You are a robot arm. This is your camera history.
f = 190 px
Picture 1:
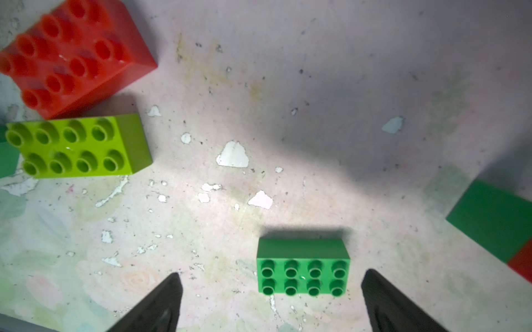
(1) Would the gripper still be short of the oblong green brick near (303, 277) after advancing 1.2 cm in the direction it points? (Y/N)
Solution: Y.
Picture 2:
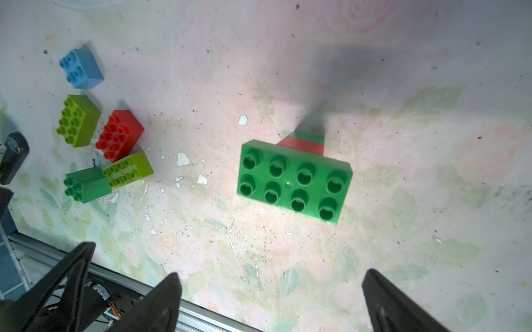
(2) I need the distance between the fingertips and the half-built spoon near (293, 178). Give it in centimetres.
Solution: About 4.9 cm.
